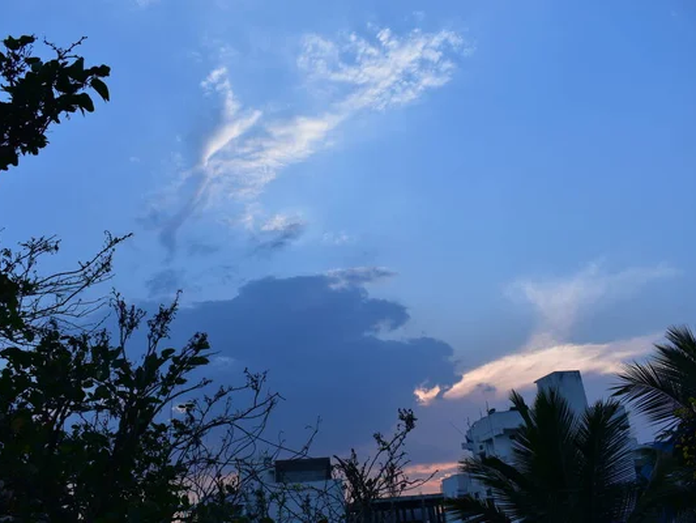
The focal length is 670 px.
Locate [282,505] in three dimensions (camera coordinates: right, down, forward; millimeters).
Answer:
(-570, 2123, 5817)

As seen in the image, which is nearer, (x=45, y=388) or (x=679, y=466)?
(x=45, y=388)

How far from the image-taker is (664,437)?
45.2ft

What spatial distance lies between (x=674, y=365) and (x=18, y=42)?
13769mm

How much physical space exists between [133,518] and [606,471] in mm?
9819

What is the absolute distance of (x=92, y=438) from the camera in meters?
3.64

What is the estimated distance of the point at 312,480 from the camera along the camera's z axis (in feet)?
25.4

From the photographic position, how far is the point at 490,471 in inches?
468

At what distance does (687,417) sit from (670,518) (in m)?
1.95

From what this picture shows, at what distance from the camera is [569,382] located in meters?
23.1

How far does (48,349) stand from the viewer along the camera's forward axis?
163 inches

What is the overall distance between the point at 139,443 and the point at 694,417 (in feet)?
40.9

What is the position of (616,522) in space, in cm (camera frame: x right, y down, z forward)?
(438, 424, 1098)

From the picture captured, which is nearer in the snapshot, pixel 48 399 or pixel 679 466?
pixel 48 399

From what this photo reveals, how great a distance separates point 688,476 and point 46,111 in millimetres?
12550

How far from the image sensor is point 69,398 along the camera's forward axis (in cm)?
368

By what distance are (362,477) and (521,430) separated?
6994mm

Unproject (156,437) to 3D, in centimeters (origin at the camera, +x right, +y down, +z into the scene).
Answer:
(-121, 111, 419)

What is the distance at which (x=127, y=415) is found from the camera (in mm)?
3814

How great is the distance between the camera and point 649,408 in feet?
46.4

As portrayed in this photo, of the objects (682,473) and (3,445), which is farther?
(682,473)
